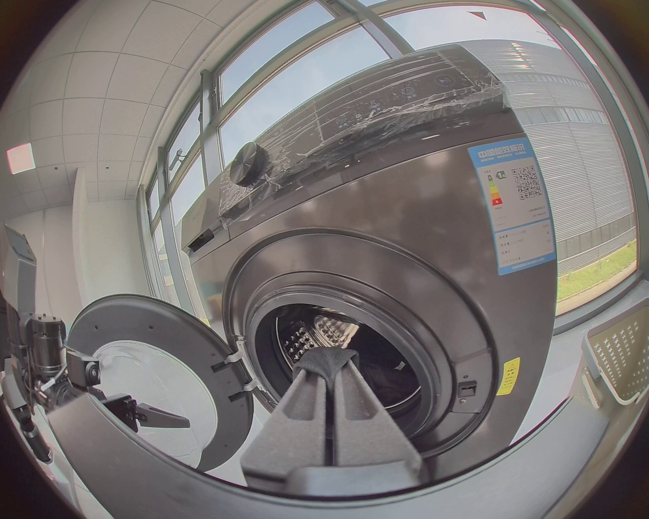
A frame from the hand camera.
Measured from the camera, the point at (483,245) is 11.5 cm away.
Between the point at (375,364) and the point at (465,312), the one more in the foreground is the point at (465,312).
From the lens, the point at (239,112) is about 113.3 cm away.
The point at (415,152) and the point at (483,245) sit about 9.6 cm from each other.
